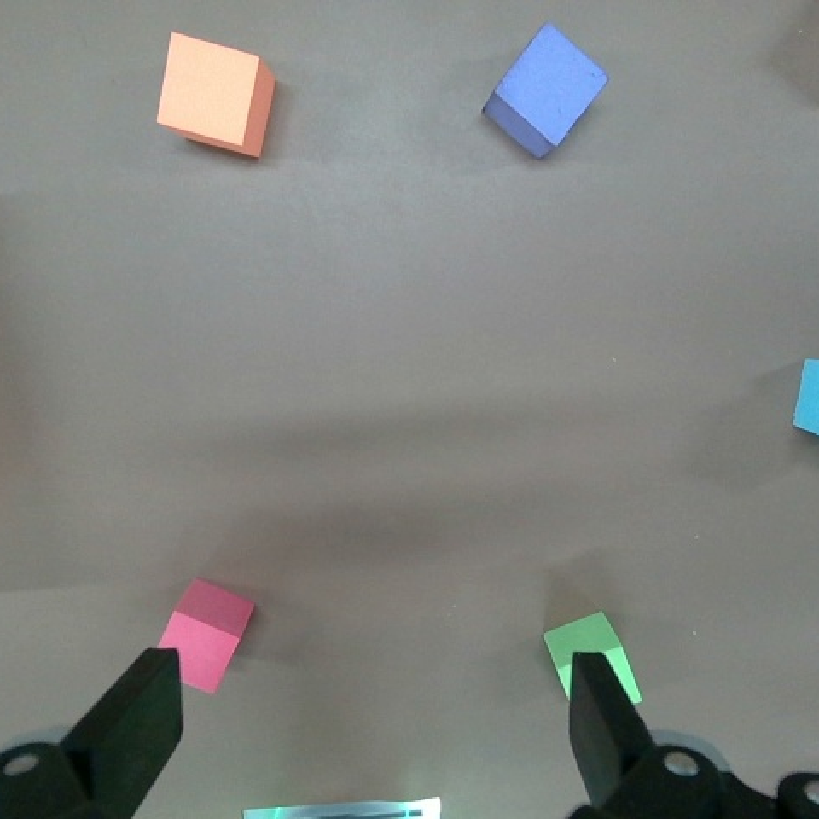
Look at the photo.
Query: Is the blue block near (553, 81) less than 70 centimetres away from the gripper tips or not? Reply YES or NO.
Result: YES.
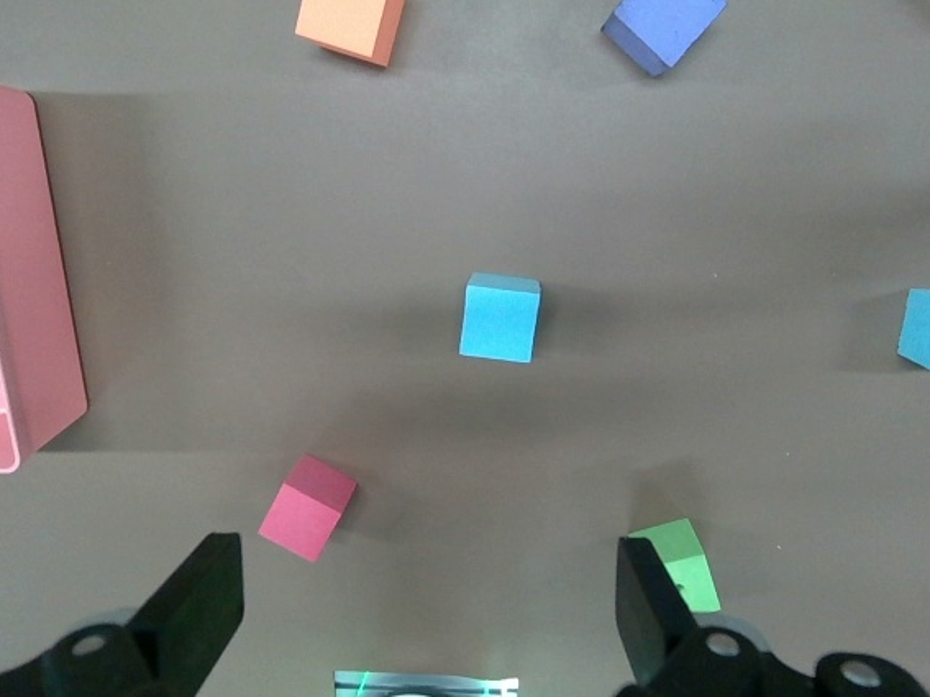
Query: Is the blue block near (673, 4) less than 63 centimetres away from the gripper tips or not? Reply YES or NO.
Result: YES.
